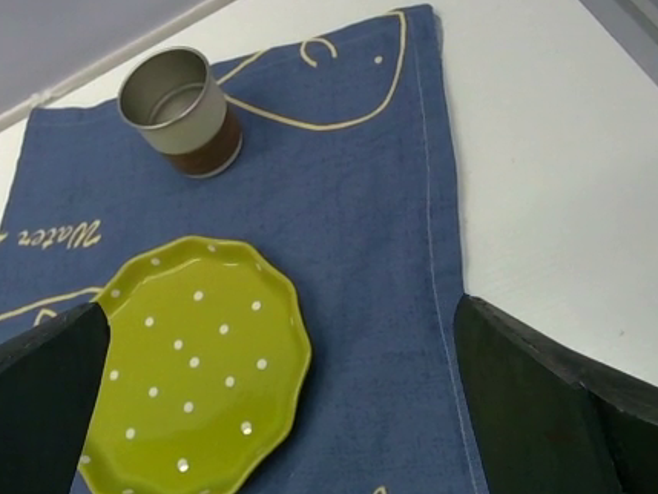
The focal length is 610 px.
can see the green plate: 1
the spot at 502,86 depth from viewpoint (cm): 45.3
